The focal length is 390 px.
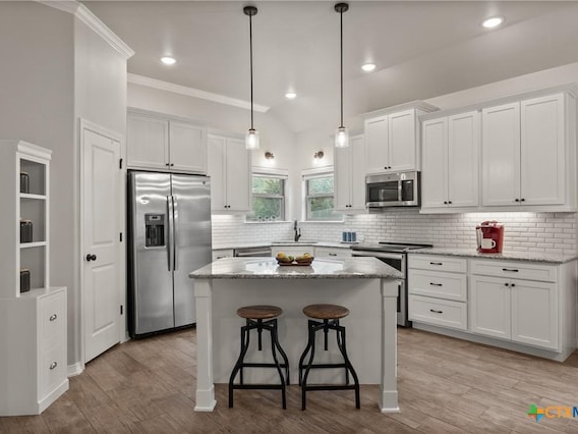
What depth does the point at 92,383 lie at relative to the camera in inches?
126

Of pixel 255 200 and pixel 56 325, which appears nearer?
pixel 56 325

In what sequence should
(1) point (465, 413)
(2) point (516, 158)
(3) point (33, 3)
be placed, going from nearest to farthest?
(1) point (465, 413)
(3) point (33, 3)
(2) point (516, 158)

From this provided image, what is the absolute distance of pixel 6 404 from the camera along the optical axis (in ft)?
8.76

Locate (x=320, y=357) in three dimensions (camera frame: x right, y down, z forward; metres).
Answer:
(0.25, 1.11, 3.07)

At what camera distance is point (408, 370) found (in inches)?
135

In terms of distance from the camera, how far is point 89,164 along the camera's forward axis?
360cm

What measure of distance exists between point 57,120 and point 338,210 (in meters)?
3.91

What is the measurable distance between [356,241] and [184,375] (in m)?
3.49

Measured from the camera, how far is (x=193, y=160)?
16.6 ft

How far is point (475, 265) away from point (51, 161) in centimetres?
424

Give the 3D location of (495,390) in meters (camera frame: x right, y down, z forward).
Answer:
(1.61, 1.35, 3.02)

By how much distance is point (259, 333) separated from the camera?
9.29ft

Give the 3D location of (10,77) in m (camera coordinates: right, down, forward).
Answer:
(-2.29, -1.14, 3.18)

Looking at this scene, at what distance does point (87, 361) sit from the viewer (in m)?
3.58

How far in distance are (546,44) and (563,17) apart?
35 centimetres

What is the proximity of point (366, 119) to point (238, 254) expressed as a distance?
263 centimetres

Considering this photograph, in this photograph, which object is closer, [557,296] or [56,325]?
[56,325]

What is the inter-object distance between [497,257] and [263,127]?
420cm

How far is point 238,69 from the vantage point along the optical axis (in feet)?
16.1

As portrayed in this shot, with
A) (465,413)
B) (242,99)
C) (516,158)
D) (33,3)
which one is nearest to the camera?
(465,413)

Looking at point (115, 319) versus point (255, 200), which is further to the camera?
point (255, 200)

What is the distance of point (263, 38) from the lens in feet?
13.2
